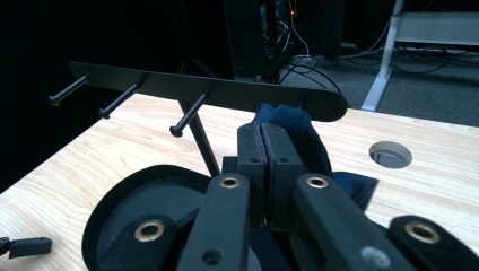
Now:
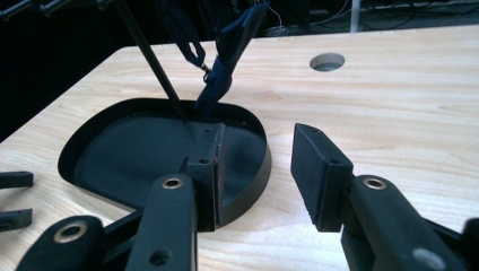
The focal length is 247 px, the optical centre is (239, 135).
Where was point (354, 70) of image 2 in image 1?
[425, 174]
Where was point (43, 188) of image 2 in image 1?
[60, 259]
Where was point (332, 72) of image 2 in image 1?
[398, 171]
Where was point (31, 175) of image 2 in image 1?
[50, 243]
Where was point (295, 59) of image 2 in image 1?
[351, 141]
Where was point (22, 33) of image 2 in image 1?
[56, 46]
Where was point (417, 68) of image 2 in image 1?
out of view
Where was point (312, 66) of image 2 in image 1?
[370, 153]
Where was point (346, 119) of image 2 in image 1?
hidden
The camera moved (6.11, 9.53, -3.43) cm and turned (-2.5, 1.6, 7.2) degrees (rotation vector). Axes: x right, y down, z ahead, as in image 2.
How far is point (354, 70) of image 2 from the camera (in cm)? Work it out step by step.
Match in image 1: (425, 174)
Lens distortion: small
Without the rotation = (425, 174) rotated by (2.5, -1.6, -7.2) degrees = (416, 140)
Shift in y = 140 − 70 = 70 px
Pixels from centre = 140 − 135 = 5 px
Depth = (focal length × move down − pixels from centre × move ahead) ÷ shift = (247 × 9.53 − 5 × (-3.43)) ÷ 70 = (2353.91 − (-17.15)) ÷ 70 = 2371.06 ÷ 70 = 33.9 cm
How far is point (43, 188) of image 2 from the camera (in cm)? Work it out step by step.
Match in image 1: (60, 259)
Lens distortion: small
Without the rotation = (60, 259) rotated by (2.5, -1.6, -7.2) degrees = (70, 270)
Shift in y = 270 − 188 = 82 px
Pixels from centre = 270 − 135 = 135 px
Depth = (focal length × move down − pixels from centre × move ahead) ÷ shift = (247 × 9.53 − 135 × (-3.43)) ÷ 82 = (2353.91 − (-463.05)) ÷ 82 = 2816.96 ÷ 82 = 34.4 cm
